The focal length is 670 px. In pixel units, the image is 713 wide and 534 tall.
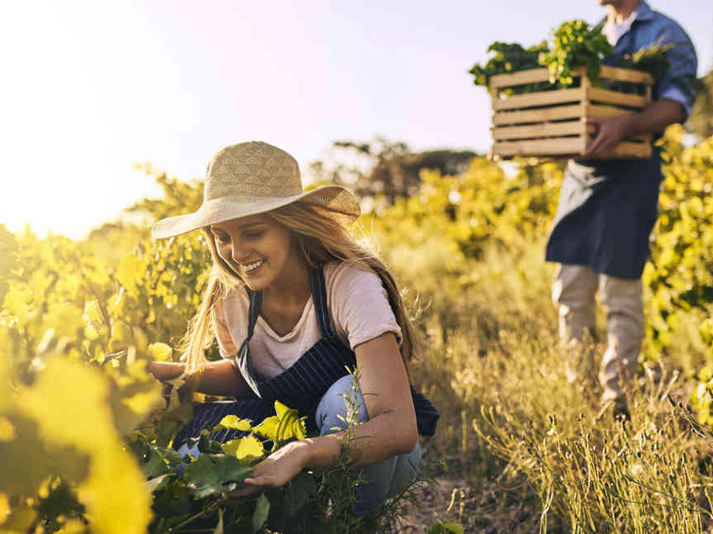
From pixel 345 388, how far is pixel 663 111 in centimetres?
208

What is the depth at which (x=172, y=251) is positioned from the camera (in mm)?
2715

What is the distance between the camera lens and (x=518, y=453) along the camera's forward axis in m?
2.26

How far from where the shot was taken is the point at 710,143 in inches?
200

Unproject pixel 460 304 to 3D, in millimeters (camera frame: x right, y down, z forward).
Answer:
(857, 308, 5582)

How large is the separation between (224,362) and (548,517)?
1.20m

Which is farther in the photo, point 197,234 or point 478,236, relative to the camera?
point 478,236

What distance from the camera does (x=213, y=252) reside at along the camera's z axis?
2046mm

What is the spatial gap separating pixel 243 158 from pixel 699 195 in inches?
109

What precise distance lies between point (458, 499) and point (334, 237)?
123 cm

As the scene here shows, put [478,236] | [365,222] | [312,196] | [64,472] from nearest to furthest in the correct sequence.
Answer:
[64,472], [312,196], [478,236], [365,222]

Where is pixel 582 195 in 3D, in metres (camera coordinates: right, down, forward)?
(1.06, -0.33, 3.22)

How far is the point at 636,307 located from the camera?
10.2ft

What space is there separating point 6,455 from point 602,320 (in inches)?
174

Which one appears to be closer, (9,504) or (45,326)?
(9,504)

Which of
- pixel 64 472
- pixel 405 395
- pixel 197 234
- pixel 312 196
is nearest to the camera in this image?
pixel 64 472

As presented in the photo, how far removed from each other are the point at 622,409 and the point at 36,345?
8.80 ft

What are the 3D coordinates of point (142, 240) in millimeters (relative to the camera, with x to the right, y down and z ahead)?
(-1145, -143, 3549)

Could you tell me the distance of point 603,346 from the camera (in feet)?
11.8

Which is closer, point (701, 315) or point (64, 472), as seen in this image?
point (64, 472)

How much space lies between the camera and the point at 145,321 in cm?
241

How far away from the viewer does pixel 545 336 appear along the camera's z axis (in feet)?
13.0

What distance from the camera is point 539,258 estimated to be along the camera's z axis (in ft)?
18.8
